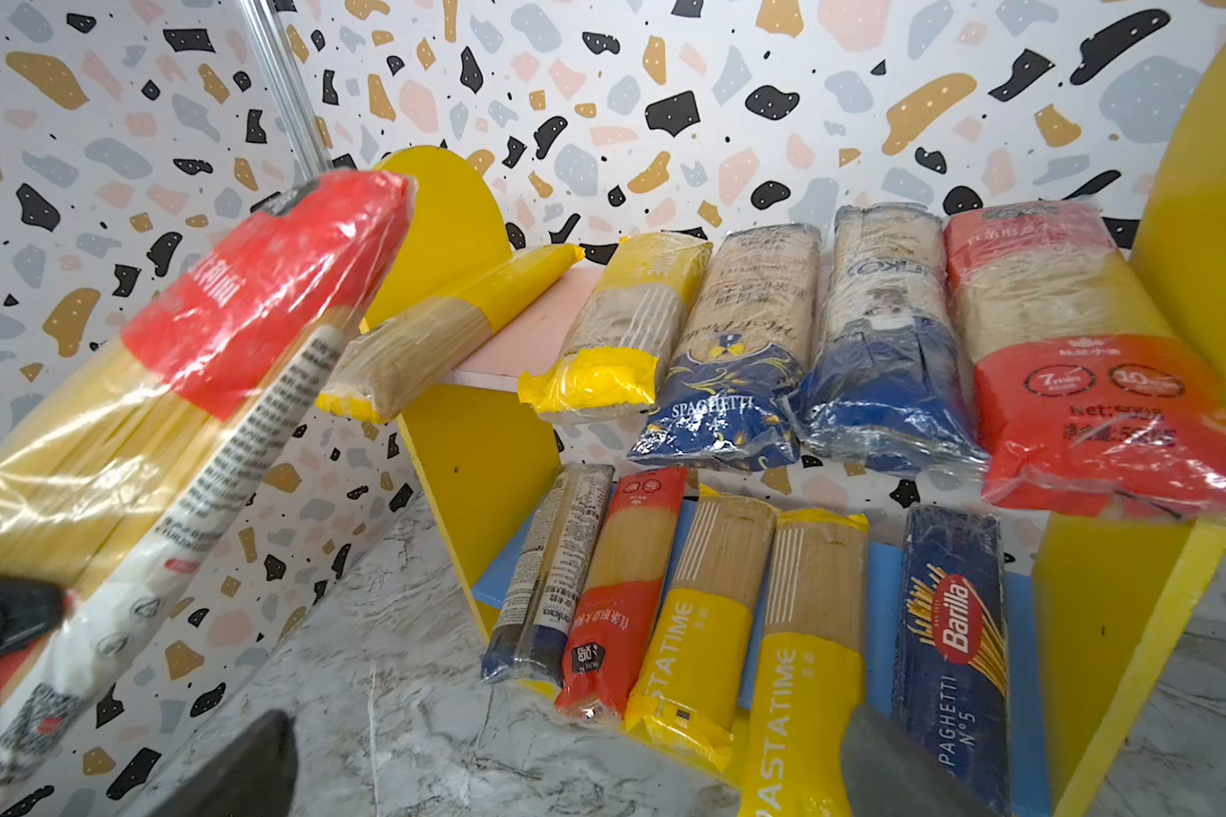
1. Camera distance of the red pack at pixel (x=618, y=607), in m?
around 0.489 m
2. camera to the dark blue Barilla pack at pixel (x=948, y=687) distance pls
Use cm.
around 38.1 cm
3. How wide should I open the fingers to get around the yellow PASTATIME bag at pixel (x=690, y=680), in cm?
around 7.5 cm
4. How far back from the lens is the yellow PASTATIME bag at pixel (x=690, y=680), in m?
around 0.434 m
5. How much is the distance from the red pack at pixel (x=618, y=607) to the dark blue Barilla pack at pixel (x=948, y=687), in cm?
around 24.4 cm
